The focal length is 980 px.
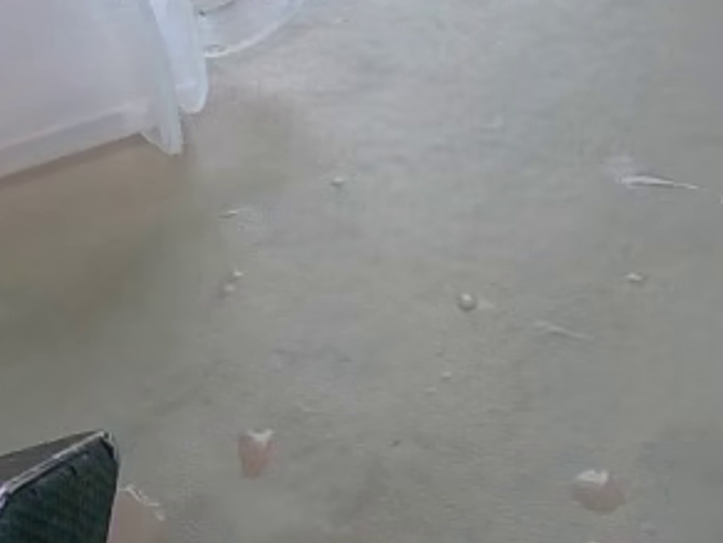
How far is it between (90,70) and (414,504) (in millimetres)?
88

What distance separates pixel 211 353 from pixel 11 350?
0.028m

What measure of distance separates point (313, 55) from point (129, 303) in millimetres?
69

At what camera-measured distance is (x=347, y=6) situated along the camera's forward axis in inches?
7.83

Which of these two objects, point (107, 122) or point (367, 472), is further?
point (107, 122)

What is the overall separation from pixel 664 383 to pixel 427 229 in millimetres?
43

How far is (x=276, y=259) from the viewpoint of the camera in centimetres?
14.6

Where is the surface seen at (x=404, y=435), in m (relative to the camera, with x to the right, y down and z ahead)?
(0.005, 0.020, 0.121)

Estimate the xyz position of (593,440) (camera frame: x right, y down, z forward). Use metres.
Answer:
(0.028, 0.021, 0.119)

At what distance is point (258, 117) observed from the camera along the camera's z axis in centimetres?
17.2

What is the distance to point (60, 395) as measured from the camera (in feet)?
0.416

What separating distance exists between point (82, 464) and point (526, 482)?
0.052 metres

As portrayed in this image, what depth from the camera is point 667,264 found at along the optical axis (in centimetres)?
14.2

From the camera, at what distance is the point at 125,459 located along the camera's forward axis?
12.0 centimetres

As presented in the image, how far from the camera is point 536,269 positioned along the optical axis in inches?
5.61

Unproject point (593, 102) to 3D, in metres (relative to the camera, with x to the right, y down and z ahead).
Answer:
(0.040, -0.028, 0.173)

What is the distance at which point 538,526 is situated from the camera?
11.0 cm

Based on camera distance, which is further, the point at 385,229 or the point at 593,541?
the point at 385,229

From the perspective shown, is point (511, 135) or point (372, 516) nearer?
point (372, 516)

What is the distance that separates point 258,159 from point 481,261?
0.043 metres

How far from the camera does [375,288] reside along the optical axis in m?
0.140
